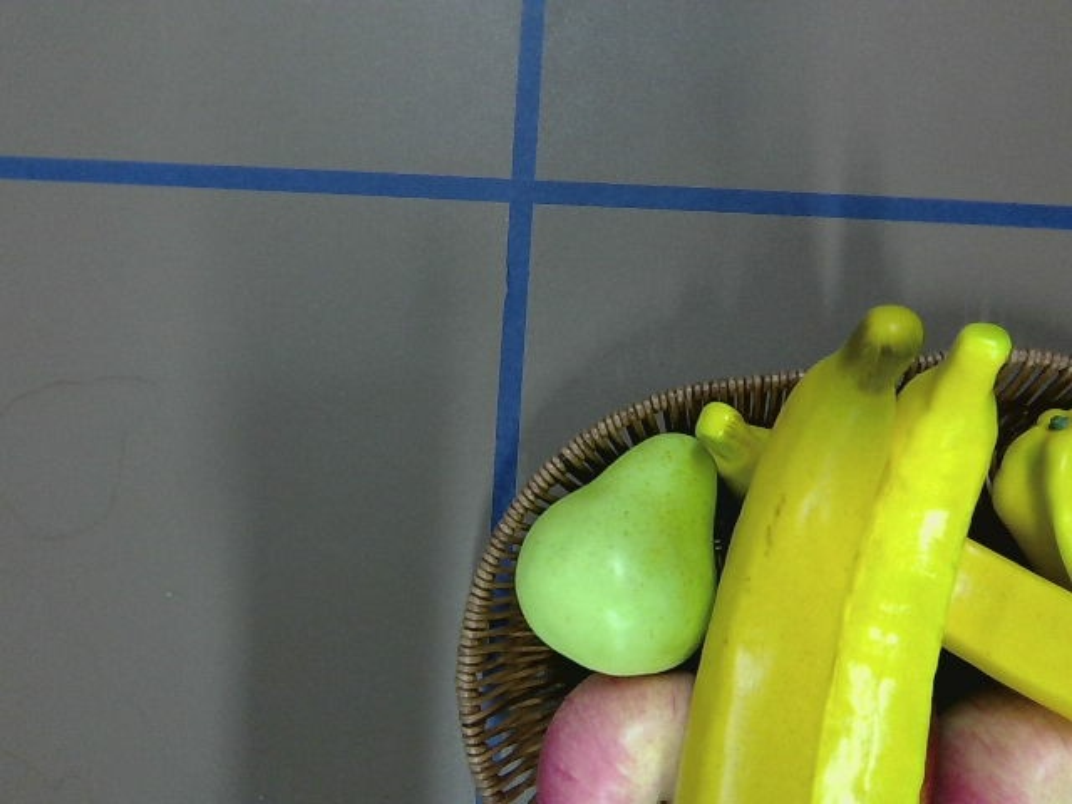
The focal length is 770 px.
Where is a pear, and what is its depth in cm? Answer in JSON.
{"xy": [617, 553], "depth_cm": 25.4}
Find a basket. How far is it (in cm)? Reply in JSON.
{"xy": [503, 670], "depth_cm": 30.7}
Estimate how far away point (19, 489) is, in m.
0.339
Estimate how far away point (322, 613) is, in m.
0.336
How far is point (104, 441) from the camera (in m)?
0.338
